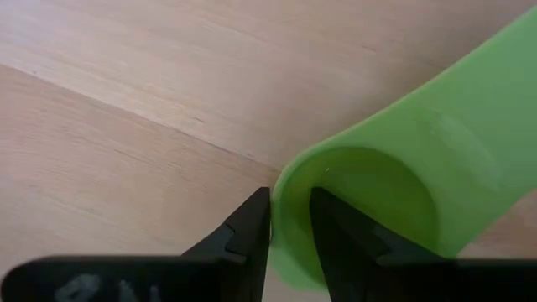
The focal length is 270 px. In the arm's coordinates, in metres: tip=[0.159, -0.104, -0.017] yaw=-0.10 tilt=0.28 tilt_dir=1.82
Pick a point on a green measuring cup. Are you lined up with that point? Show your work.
Green measuring cup: pixel (378, 184)
Where the gripper would land: (294, 197)
Gap right in the image: about 0.030 m
Gap up in the image: about 0.007 m
Image right, in the arm's axes = (cos(yaw), sin(yaw)) = (cos(-0.10), sin(-0.10)) = (0.995, -0.100)
Image up, in the arm's axes = (-sin(yaw), cos(yaw)) = (0.100, 0.995)
Move = gap right * image right + gap up * image up = 0.030 * (0.995, -0.100) + 0.007 * (0.100, 0.995) = (0.031, 0.004) m
Goal = tip + move = (0.159, -0.104) + (0.031, 0.004) = (0.190, -0.100) m
Distance to move = sqrt(0.031^2 + 0.004^2) = 0.031 m
Lined up (within 0.02 m)? 0.031 >= 0.02, so no
